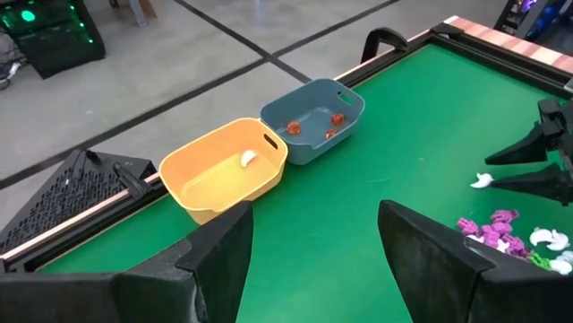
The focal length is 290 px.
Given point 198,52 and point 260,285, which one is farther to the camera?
point 198,52

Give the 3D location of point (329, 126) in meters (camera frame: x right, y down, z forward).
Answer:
(0.067, -0.063, 0.493)

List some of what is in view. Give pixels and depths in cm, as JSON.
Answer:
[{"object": "blue tray", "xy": [354, 108], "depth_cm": 46.3}, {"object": "orange tray", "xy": [208, 190], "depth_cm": 40.9}]

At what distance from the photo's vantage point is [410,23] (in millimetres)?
2485

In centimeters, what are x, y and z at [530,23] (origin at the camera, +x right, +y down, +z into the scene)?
(131.3, -76.3, 157.0)

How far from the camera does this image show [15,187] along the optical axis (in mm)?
1420

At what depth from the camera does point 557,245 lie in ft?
1.176

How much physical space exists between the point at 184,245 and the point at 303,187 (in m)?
0.355

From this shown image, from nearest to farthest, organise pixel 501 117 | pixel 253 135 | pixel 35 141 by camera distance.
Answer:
pixel 253 135, pixel 501 117, pixel 35 141

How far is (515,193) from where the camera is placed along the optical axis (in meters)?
0.413

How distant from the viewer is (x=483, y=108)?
536 mm

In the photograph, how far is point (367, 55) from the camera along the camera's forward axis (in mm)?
690

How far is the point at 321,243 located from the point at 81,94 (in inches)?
85.31

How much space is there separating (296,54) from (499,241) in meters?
2.042

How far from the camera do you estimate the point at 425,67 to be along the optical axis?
0.619m

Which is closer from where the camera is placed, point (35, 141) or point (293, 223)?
point (293, 223)

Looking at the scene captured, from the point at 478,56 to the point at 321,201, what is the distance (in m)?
0.519

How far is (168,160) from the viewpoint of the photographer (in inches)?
14.61
